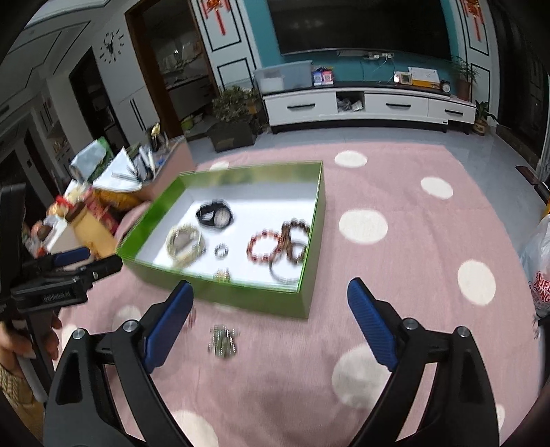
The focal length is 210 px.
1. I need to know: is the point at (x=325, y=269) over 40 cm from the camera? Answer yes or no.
No.
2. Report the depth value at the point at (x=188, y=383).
17.4 cm, roughly.
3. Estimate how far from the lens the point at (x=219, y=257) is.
Its depth is about 30.0 cm.
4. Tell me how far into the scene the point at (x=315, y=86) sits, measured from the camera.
It's 143.3 cm away.
